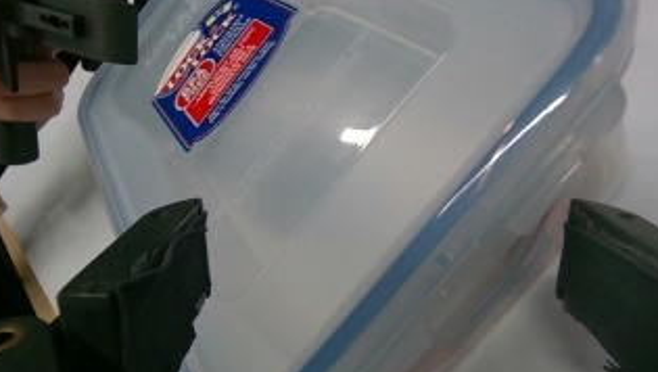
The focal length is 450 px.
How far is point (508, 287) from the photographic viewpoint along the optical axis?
128 mm

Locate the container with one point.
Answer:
(372,157)

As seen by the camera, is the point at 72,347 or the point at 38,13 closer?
the point at 72,347

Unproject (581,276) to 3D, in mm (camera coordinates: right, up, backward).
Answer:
(49, -18, -86)

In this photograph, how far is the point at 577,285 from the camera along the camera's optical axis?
0.288 feet

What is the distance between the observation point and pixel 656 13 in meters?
0.14

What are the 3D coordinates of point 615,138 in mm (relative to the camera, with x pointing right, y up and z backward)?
(83, 14, -129)

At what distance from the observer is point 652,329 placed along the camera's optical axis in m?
0.07

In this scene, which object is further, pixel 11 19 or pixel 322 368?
pixel 11 19

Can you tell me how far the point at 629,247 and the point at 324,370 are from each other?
56 millimetres

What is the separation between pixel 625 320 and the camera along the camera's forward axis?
0.08 m

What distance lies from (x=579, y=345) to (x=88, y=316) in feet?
0.37

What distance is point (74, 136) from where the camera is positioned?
0.38 meters

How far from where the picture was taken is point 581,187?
129 mm

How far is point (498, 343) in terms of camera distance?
4.90 inches

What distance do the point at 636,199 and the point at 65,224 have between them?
34.4 centimetres

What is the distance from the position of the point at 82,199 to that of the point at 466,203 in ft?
1.05

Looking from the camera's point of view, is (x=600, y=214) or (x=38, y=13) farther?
(x=38, y=13)
